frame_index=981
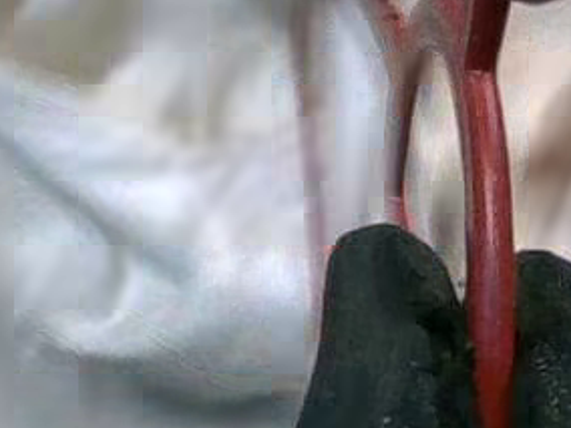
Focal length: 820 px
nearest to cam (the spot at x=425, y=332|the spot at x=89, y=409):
the spot at x=425, y=332
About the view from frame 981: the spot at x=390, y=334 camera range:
2.7 inches
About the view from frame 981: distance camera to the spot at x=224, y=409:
11.5 inches
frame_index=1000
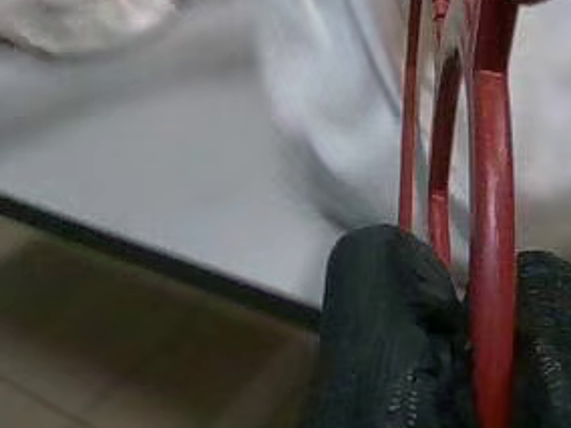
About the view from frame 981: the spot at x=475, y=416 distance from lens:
2.5 inches
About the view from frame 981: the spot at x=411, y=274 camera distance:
3.0 inches
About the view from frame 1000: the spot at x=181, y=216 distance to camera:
14.3 inches
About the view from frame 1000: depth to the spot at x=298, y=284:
12.1 inches
